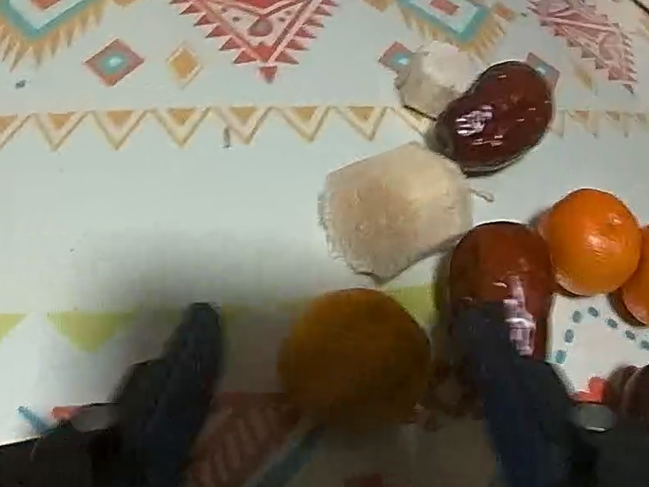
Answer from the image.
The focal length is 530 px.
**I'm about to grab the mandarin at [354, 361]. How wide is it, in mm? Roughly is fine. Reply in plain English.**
Edge to edge, the mandarin at [354, 361] spans 34 millimetres.

